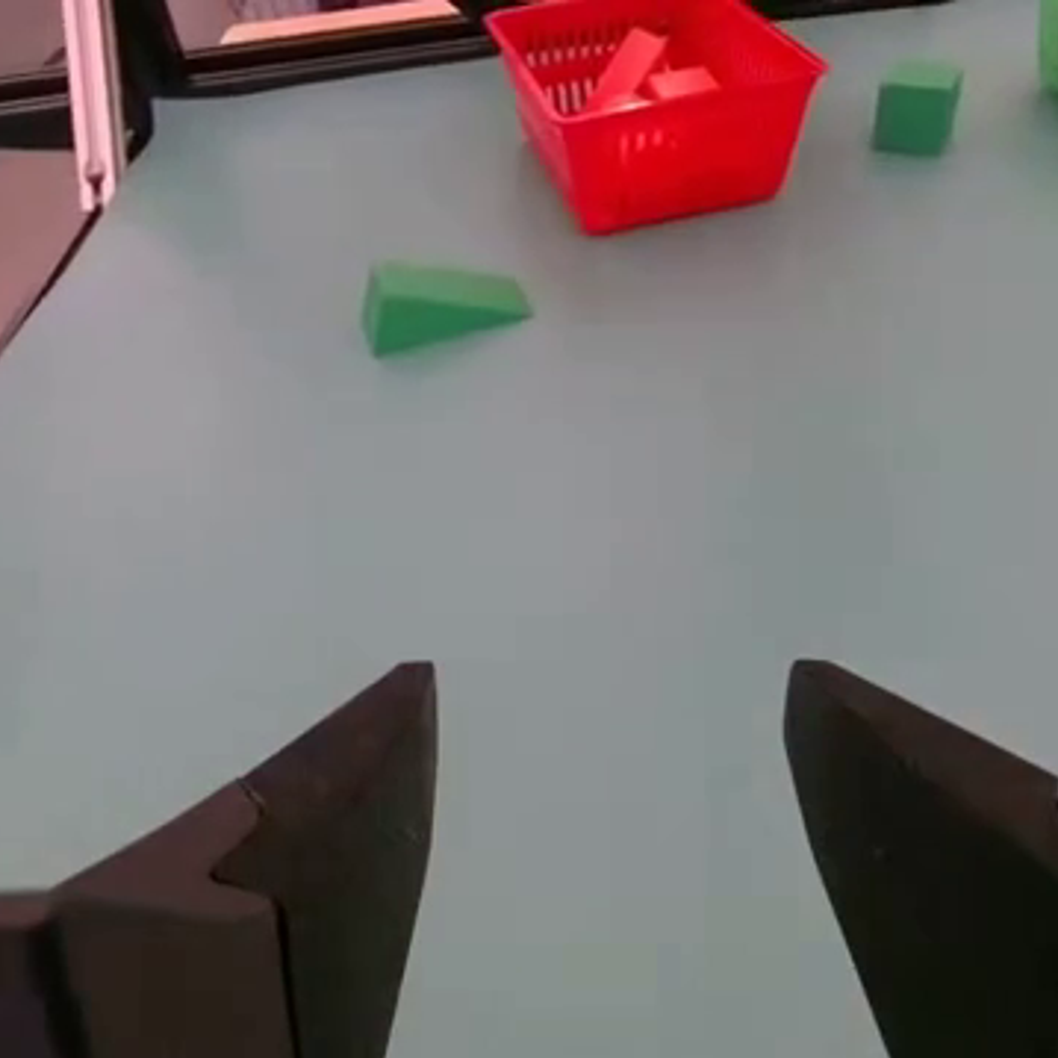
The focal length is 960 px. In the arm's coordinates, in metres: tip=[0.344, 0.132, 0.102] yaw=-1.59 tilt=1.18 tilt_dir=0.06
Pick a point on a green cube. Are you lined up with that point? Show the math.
Green cube: at (920, 110)
Going straight down, the gripper lands at: (674, 1031)
Gap right in the image ≈ 0.147 m
Gap up in the image ≈ 0.359 m
Image right, in the arm's axes = (cos(yaw), sin(yaw)) = (cos(-1.59), sin(-1.59)) = (-0.019, -1.000)
Image up, in the arm's axes = (-sin(yaw), cos(yaw)) = (1.000, -0.019)
Move = gap right × image right + gap up × image up = 0.147 × (-0.019, -1.000) + 0.359 × (1.000, -0.019) = (0.356, -0.154) m
New position = tip + move = (0.344, 0.132) + (0.356, -0.154) = (0.700, -0.022) m
Length of the move = √(0.356² + (-0.154)²) = 0.388 m
Lined up (within 0.02 m)? 0.388 ≥ 0.02, so no
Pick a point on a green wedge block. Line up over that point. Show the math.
Green wedge block: at (440, 305)
Going straight down, the gripper lands at: (674, 1031)
Gap right in the image ≈ -0.057 m
Gap up in the image ≈ 0.247 m
Image right, in the arm's axes = (cos(yaw), sin(yaw)) = (cos(-1.59), sin(-1.59)) = (-0.019, -1.000)
Image up, in the arm's axes = (-sin(yaw), cos(yaw)) = (1.000, -0.019)
Move = gap right × image right + gap up × image up = -0.057 × (-0.019, -1.000) + 0.247 × (1.000, -0.019) = (0.248, 0.052) m
New position = tip + move = (0.344, 0.132) + (0.248, 0.052) = (0.592, 0.184) m
Length of the move = √(0.248² + 0.052²) = 0.253 m
Lined up to begin with (within 0.02 m)? 0.253 ≥ 0.02, so no
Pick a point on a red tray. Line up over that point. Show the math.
Red tray: at (649, 107)
Going straight down, the gripper lands at: (674, 1031)
Gap right in the image ≈ 0.028 m, after correcting for the viewing angle (in raw pixels, the point is left of the landing spot)
Gap up in the image ≈ 0.307 m
Image right, in the arm's axes = (cos(yaw), sin(yaw)) = (cos(-1.59), sin(-1.59)) = (-0.019, -1.000)
Image up, in the arm's axes = (-sin(yaw), cos(yaw)) = (1.000, -0.019)
Move = gap right × image right + gap up × image up = 0.028 × (-0.019, -1.000) + 0.307 × (1.000, -0.019) = (0.306, -0.034) m
New position = tip + move = (0.344, 0.132) + (0.306, -0.034) = (0.650, 0.098) m
Length of the move = √(0.306² + (-0.034)²) = 0.308 m
Lined up to begin with (within 0.02 m)? 0.308 ≥ 0.02, so no
